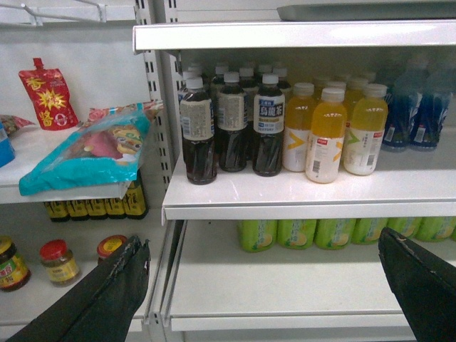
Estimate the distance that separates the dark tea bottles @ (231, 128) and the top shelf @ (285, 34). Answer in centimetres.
23.8

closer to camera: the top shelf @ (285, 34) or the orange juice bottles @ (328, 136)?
top shelf

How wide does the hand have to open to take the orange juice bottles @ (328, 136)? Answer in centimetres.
6.4

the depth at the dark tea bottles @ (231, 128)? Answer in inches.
23.6

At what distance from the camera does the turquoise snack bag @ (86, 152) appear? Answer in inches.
20.7

